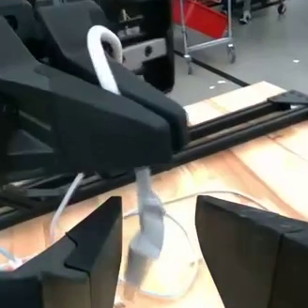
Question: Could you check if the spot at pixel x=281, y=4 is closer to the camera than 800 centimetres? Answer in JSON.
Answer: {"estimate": true}

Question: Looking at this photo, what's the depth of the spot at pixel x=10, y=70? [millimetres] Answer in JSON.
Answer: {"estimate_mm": 95}

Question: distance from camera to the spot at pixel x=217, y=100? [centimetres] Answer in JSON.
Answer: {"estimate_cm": 66.5}

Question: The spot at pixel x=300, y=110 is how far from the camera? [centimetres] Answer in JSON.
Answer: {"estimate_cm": 55.6}

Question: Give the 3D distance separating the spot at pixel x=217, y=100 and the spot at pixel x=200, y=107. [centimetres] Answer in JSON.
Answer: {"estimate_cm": 4.2}

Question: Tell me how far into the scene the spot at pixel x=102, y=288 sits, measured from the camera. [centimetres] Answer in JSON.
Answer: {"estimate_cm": 6.7}

